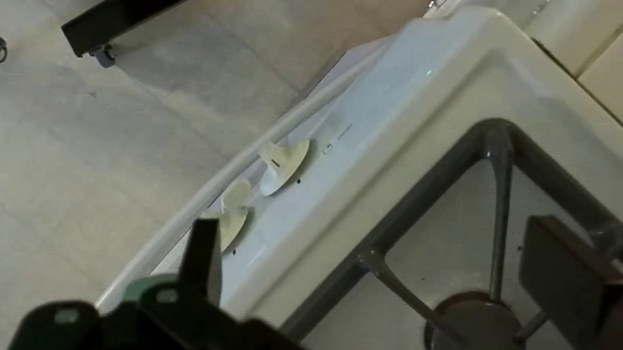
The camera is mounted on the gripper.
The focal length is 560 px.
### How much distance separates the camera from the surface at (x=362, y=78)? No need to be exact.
0.46 m.

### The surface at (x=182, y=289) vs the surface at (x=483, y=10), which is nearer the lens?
The surface at (x=182, y=289).

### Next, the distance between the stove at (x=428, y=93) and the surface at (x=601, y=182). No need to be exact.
0.13 m.

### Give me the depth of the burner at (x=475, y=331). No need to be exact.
0.42 m.

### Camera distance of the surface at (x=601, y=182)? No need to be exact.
0.39 m.

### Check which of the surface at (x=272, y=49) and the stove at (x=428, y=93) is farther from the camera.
The surface at (x=272, y=49).

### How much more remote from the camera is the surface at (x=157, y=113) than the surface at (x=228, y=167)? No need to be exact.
0.77 m.

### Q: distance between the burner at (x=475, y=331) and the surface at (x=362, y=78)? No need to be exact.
0.21 m.

